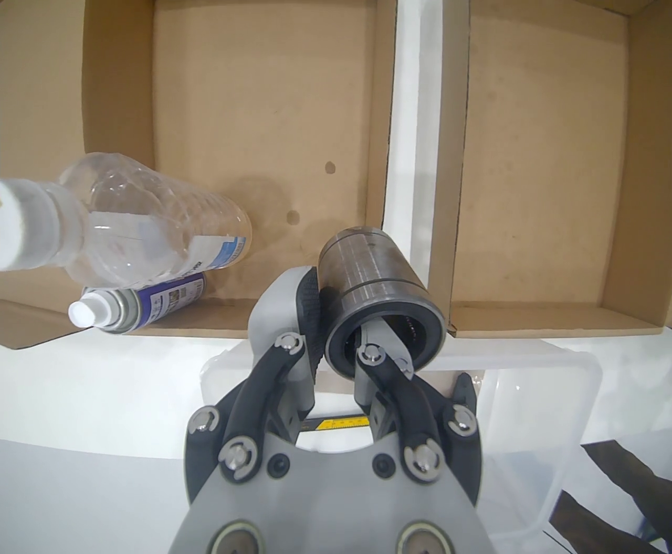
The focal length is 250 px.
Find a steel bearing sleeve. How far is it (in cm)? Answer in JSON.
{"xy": [375, 294], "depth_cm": 11.2}
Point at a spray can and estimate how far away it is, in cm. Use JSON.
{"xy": [142, 304], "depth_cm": 16.6}
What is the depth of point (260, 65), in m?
0.213
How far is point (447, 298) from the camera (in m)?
0.197
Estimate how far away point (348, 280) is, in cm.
12.6
